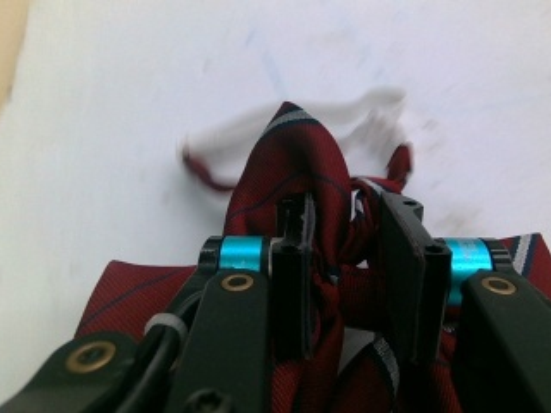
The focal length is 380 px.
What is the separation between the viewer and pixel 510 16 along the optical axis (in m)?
0.227

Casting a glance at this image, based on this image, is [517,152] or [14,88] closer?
[517,152]

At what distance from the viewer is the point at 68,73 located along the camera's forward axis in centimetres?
20.9

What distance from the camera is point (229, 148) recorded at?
16.6 cm

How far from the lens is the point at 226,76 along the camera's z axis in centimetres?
20.1

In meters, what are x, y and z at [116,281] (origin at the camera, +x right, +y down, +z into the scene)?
(-0.038, 0.018, 0.094)

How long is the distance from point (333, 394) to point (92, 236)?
0.106 metres

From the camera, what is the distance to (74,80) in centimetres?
20.5

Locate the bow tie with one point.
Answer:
(298, 159)

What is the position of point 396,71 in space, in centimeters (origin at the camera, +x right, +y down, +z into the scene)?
(6.6, -7.3, 19.7)

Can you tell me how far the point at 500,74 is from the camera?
19.2 centimetres

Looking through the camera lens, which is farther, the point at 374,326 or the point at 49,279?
the point at 49,279

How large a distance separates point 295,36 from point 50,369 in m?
0.212

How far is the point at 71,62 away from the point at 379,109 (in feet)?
0.554

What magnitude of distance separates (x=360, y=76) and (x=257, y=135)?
6.9 centimetres

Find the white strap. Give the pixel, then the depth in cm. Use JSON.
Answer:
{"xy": [359, 107], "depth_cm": 18.1}

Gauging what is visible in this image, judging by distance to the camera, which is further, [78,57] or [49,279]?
[78,57]

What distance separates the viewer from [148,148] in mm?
172

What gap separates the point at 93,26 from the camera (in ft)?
0.777
